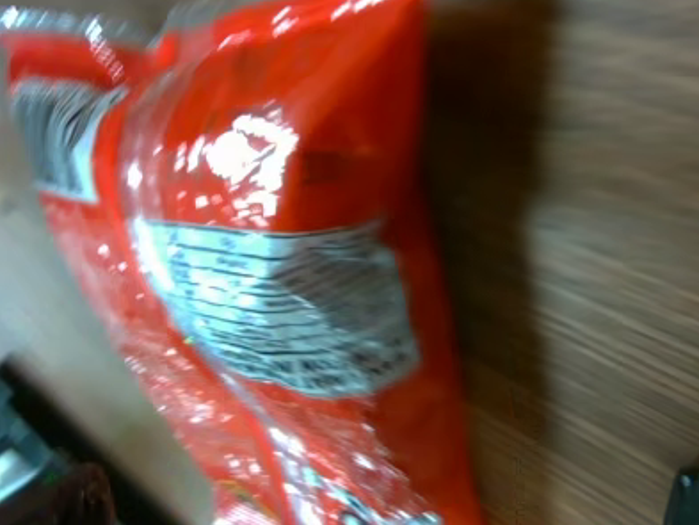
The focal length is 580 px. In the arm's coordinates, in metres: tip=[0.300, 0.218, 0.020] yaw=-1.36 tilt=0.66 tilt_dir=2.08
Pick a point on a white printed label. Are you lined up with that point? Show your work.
White printed label: pixel (285, 301)
Where the gripper would land if lowered straight down: (431, 443)
Gap right in the image: about -0.016 m
Gap up in the image: about 0.033 m
Image right, in the arm's axes = (cos(yaw), sin(yaw)) = (cos(-1.36), sin(-1.36)) = (0.209, -0.978)
Image up, in the arm's axes = (-sin(yaw), cos(yaw)) = (0.978, 0.209)
Move = gap right * image right + gap up * image up = -0.016 * (0.209, -0.978) + 0.033 * (0.978, 0.209) = (0.029, 0.023) m
New position = tip + move = (0.300, 0.218) + (0.029, 0.023) = (0.329, 0.241) m
Length of the move = sqrt(0.029^2 + 0.023^2) = 0.037 m
Lined up (within 0.02 m)? 0.037 >= 0.02, so no
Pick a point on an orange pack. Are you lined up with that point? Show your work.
Orange pack: pixel (223, 134)
Where the gripper would land if lowered straight down: (431, 443)
Gap right in the image: about -0.028 m
Gap up in the image: about 0.055 m
Image right, in the arm's axes = (cos(yaw), sin(yaw)) = (cos(-1.36), sin(-1.36)) = (0.209, -0.978)
Image up, in the arm's axes = (-sin(yaw), cos(yaw)) = (0.978, 0.209)
Move = gap right * image right + gap up * image up = -0.028 * (0.209, -0.978) + 0.055 * (0.978, 0.209) = (0.048, 0.039) m
New position = tip + move = (0.300, 0.218) + (0.048, 0.039) = (0.348, 0.257) m
Length of the move = sqrt(0.048^2 + 0.039^2) = 0.062 m
Lined up (within 0.02 m)? 0.062 >= 0.02, so no
